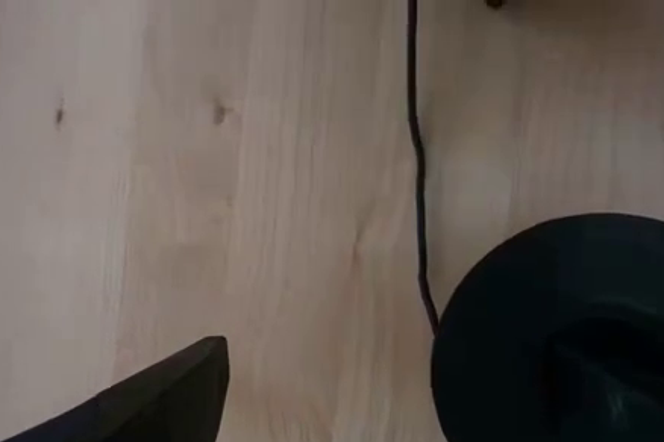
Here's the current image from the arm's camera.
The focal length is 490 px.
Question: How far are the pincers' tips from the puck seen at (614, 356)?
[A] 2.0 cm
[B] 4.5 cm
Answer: B

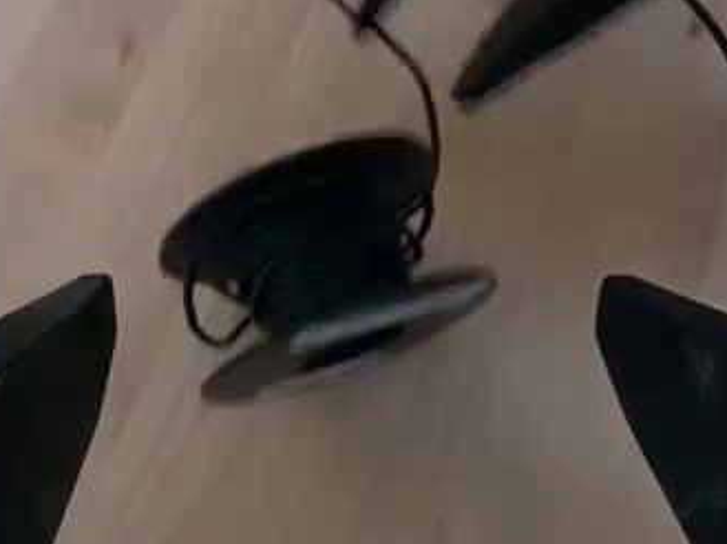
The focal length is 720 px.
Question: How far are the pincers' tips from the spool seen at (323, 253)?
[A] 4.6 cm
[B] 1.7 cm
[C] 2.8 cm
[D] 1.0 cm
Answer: A

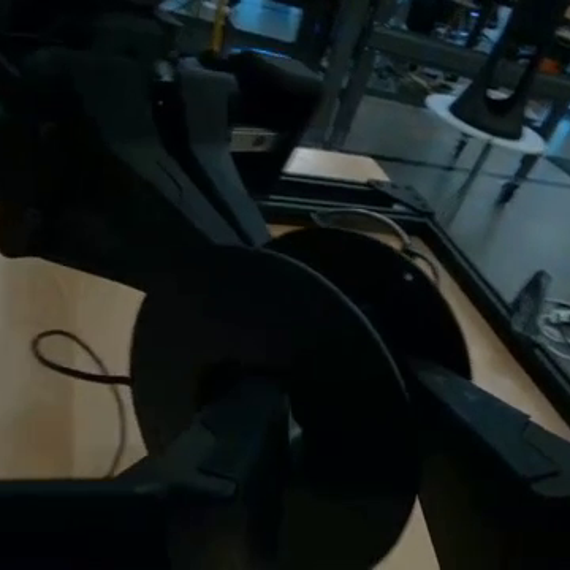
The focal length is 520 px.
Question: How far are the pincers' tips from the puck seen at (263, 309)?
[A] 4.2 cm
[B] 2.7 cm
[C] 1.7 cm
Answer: B

